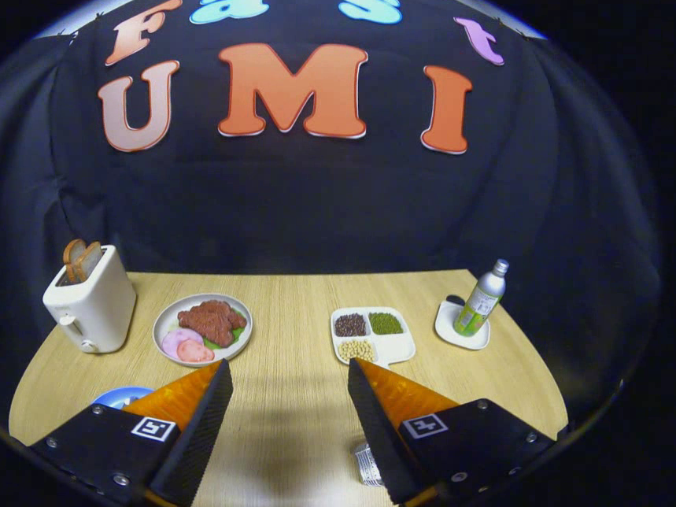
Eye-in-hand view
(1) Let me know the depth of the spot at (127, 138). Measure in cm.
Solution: About 47 cm.
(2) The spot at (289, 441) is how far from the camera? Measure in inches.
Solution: About 10 in.
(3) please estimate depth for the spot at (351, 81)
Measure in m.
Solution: About 0.48 m.
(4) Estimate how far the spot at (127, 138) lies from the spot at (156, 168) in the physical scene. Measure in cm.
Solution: About 16 cm.
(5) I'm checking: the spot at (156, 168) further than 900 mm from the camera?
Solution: No.
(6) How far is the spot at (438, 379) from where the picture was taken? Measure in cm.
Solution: About 38 cm.
